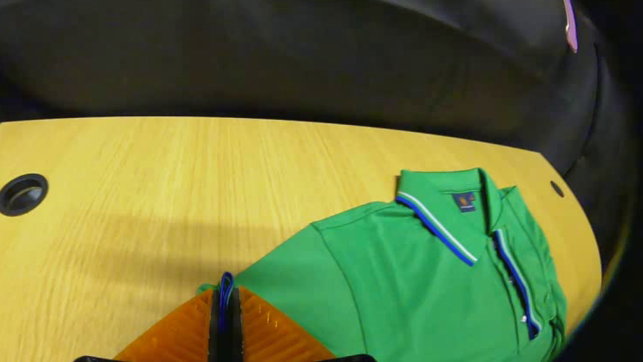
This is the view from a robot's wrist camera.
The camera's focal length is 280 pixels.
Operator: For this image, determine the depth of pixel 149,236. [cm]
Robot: 14.3
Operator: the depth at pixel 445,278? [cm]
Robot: 18.1
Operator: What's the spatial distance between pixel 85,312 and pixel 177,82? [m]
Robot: 0.242
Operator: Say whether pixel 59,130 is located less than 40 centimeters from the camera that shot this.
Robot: yes
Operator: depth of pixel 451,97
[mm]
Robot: 344
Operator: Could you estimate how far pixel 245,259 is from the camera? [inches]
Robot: 6.1
